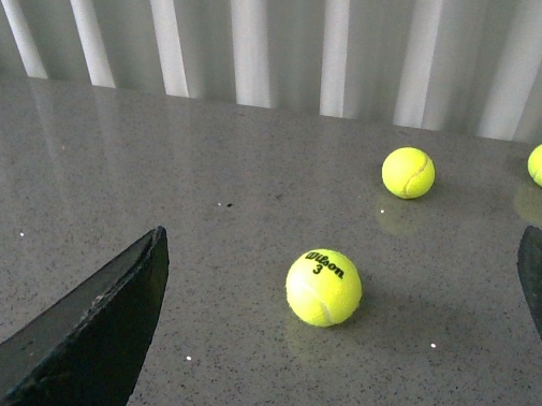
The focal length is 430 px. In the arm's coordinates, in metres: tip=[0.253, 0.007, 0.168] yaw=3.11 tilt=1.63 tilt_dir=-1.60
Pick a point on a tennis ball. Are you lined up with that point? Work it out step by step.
Tennis ball: pixel (323, 279)
Going straight down, the gripper lands: below the image
Gap right in the image ≈ 0.016 m
Gap up in the image ≈ 0.195 m
Image right, in the arm's axes = (cos(yaw), sin(yaw)) = (cos(3.11), sin(3.11)) = (-1.000, 0.032)
Image up, in the arm's axes = (-sin(yaw), cos(yaw)) = (-0.032, -1.000)
Move = gap right × image right + gap up × image up = 0.016 × (-1.000, 0.032) + 0.195 × (-0.032, -1.000) = (-0.022, -0.194) m
Goal = tip + move = (0.253, 0.007) + (-0.022, -0.194) = (0.231, -0.187) m
Distance to move = √((-0.022)² + (-0.194)²) = 0.195 m
Lined up (within 0.02 m)? 0.195 ≥ 0.02, so no
